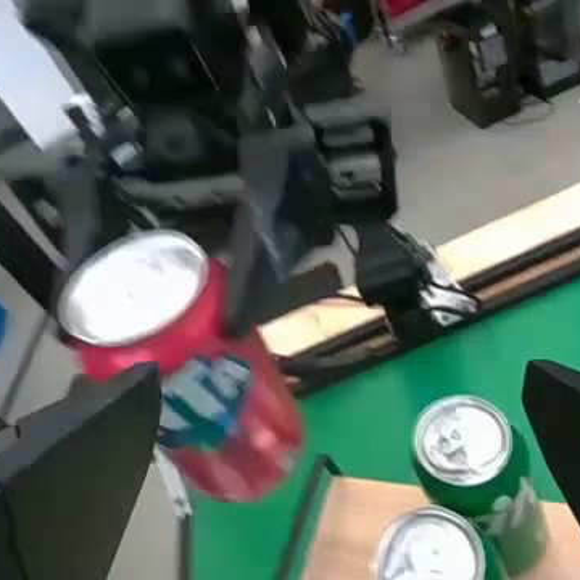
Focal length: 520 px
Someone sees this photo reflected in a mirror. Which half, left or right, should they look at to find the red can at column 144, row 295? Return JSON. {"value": "right"}
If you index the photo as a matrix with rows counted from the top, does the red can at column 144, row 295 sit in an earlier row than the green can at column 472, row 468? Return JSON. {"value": "yes"}
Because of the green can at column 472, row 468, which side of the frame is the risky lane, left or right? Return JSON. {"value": "right"}
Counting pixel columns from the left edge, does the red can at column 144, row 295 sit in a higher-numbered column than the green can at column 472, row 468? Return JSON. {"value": "no"}
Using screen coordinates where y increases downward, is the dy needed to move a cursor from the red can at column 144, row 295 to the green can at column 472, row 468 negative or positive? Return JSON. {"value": "positive"}
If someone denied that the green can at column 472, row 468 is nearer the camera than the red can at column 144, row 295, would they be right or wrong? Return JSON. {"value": "right"}
